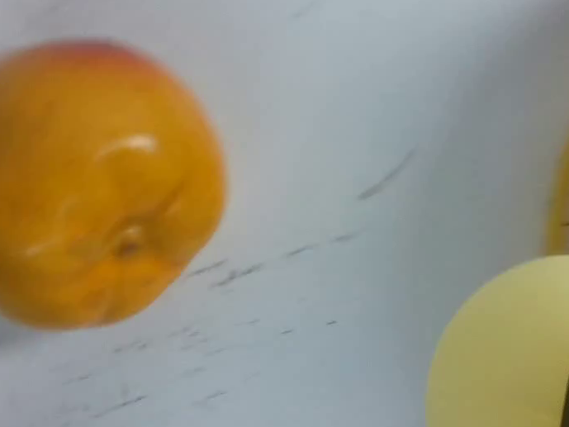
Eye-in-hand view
Input: Checking: how far is pixel 315,18 from my camera right now? (in centimeters) No need to be exact.
Output: roughly 27 cm
Input: Of pixel 128,250 and pixel 314,37, which sits deeper in the scene?
Output: pixel 314,37
Input: What depth would a depth sensor at the camera report for pixel 139,386? (in centimeters) No need to be exact.
Output: roughly 27 cm
Input: Estimate the true distance between pixel 418,235 and pixel 147,43. (in centimeters) No need to be exact.
Output: roughly 12 cm
Input: depth of pixel 418,235
(in centimeters) No need to be exact.
Output: roughly 27 cm
Input: I'd like the distance from the camera to pixel 38,11. (in centimeters) No need to be exact.
Output: roughly 27 cm
Input: If you measured straight from pixel 128,250 to pixel 139,386 with a ruler, what would you get? (in centimeters) No need to be exact.
Output: roughly 8 cm
Input: Depth estimate for pixel 147,43, please. (in centimeters) No need to be exact.
Output: roughly 27 cm
